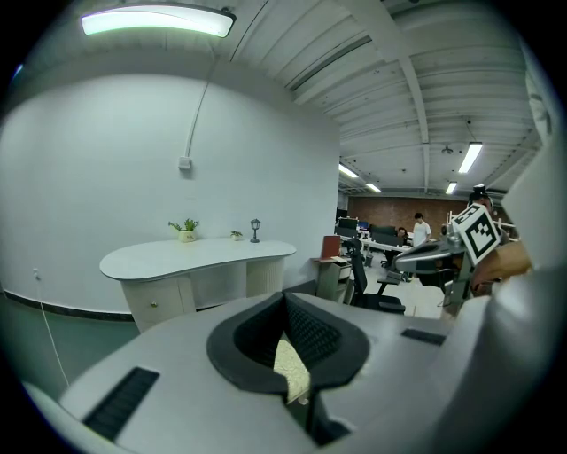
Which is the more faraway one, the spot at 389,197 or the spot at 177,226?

The spot at 389,197

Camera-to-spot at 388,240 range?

10 ft

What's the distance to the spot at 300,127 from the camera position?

5 ft

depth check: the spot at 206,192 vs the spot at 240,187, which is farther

The spot at 240,187

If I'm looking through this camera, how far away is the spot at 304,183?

5 ft

